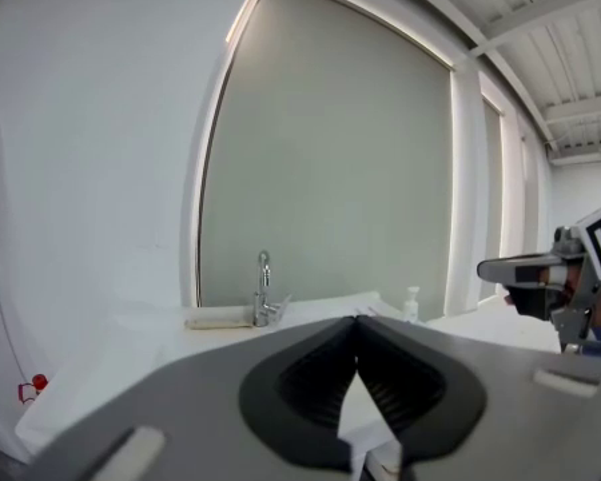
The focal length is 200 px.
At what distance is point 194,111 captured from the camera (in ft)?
1.89

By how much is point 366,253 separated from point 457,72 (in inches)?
67.30

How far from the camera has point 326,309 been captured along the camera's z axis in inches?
30.05

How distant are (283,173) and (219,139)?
296 millimetres

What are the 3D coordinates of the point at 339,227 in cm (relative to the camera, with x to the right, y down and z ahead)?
(18.3, -5.9, 93.1)

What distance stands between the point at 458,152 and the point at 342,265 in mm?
1231

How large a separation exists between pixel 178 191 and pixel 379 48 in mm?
1356

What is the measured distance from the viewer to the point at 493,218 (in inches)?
52.68

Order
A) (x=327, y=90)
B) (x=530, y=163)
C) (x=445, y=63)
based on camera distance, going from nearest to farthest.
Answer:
(x=327, y=90) < (x=445, y=63) < (x=530, y=163)

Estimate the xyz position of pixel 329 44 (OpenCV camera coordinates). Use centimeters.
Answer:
(9.5, -104.2, 79.3)

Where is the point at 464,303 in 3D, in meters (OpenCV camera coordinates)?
(1.132, 0.489, 1.112)

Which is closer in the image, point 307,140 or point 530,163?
point 307,140

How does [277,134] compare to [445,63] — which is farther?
[445,63]

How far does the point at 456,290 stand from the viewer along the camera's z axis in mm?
1173

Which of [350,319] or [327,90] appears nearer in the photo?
[350,319]

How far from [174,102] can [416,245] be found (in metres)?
1.34

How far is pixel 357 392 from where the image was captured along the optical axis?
1.507 feet

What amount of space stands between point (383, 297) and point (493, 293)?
1569 millimetres

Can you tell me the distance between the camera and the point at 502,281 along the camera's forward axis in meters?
0.16

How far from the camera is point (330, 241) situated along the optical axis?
0.93m

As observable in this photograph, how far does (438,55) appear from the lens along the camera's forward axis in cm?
95.7

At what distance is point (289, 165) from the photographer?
0.84 meters

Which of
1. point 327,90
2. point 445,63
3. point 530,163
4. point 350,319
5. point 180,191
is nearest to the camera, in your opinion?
point 350,319
